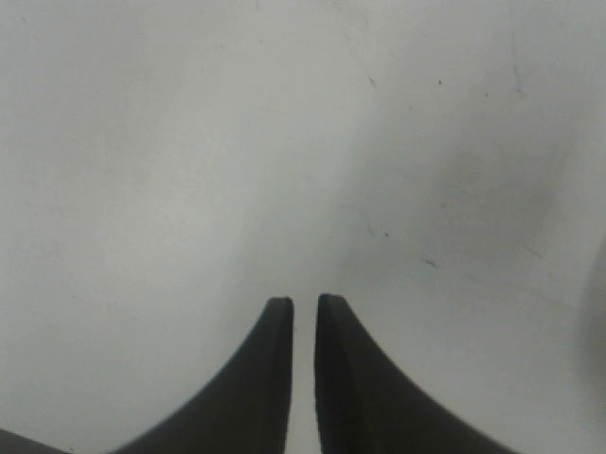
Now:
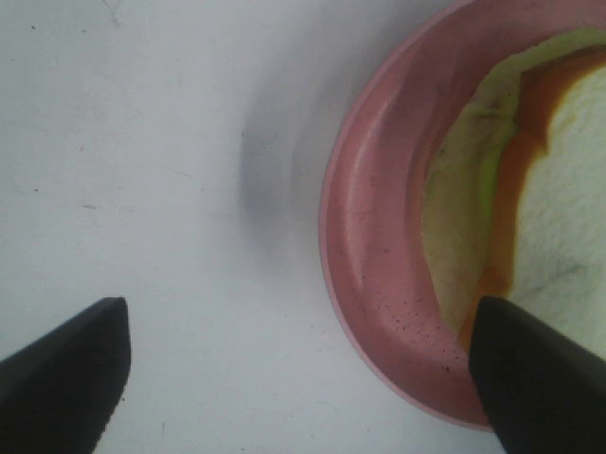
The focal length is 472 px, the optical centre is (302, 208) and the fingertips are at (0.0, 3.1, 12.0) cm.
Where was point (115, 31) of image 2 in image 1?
[516, 101]
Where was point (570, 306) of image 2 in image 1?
out of view
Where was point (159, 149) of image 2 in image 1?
[518, 223]
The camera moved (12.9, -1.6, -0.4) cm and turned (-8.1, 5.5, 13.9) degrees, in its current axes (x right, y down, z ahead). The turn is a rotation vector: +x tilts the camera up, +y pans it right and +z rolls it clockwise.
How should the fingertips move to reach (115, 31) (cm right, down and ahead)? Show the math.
In image 1: (516, 101)
Lens distortion: small
With the camera's turn undone = (516, 101) rotated by (8.1, -5.5, -13.9) degrees = (433, -11)
Shift in x = 433 - 115 = 318 px
Pixels from centre = 433 - 302 = 131 px
Depth = (focal length * move right - pixels from centre * move ahead) / shift = (472 * 12.9 - 131 * (-0.4)) / 318 = (6088.8 - (-52.4)) / 318 = 6141.2 / 318 = 19.3 cm
Right of the camera = (x - centre x) * depth / focal length = (115 - 302) * 19.3 / 472 = -7.6 cm
Down from the camera = (y - centre y) * depth / focal length = (31 - 208) * 19.3 / 472 = -7.2 cm
From the fingertips = (right, down, depth) - fingertips = (-7.6, -7.2, 19.3) - (0.0, 3.1, 12.0) = (-7.6, -10.3, 7.3) cm
If I closed now, would that point be between the fingertips? no
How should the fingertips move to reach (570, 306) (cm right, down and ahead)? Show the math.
In image 1: out of view, so can't triangulate
Estimated depth ~ 19.0 cm
Right of the camera = (x - centre x) * depth / focal length = (570 - 302) * 19.0 / 472 = 10.8 cm
Down from the camera = (y - centre y) * depth / focal length = (306 - 208) * 19.0 / 472 = 3.9 cm
From the fingertips = (right, down, depth) - fingertips = (10.8, 3.9, 19.0) - (0.0, 3.1, 12.0) = (10.8, 0.8, 7.0) cm
If I closed now, would that point be between the fingertips? no
